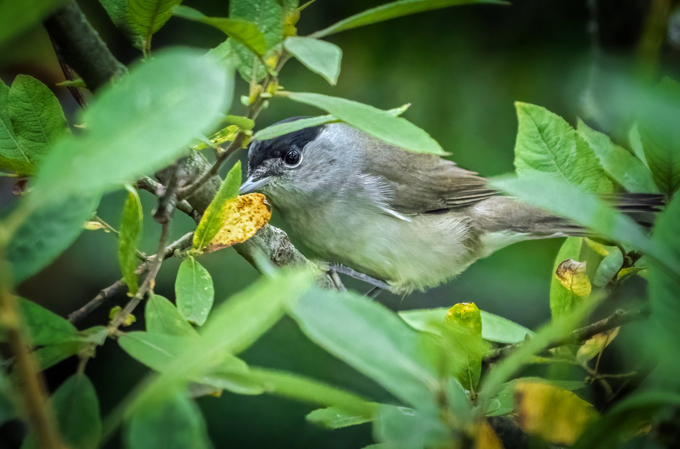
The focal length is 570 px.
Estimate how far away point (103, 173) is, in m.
0.134
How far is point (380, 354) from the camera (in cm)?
14.7
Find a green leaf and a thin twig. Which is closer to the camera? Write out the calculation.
Green leaf: pixel (138, 125), depth ≈ 13.8 cm
Thin twig: pixel (580, 332), depth ≈ 22.0 cm
Compare the depths: 13.8 < 22.0
Answer: green leaf
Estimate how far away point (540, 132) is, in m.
0.235
